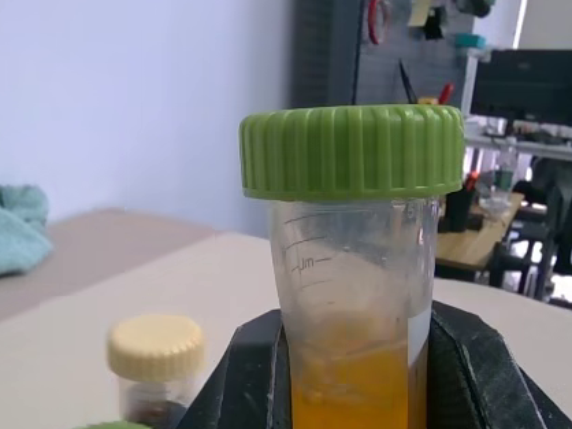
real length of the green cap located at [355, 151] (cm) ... 3
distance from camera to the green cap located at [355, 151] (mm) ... 70
